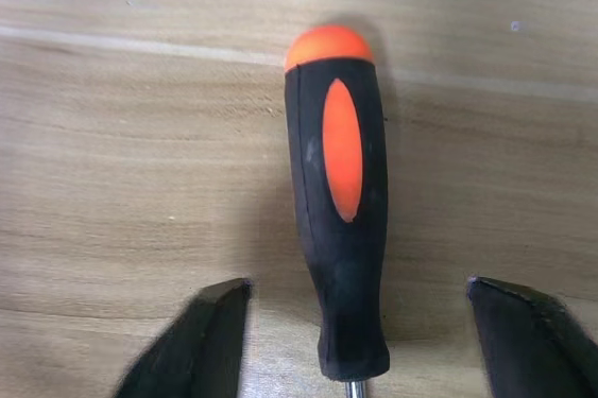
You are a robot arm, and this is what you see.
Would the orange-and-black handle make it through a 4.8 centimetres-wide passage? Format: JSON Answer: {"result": true}
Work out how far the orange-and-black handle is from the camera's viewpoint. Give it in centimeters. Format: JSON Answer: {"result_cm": 10.3}
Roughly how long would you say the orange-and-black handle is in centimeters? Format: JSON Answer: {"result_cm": 9.0}
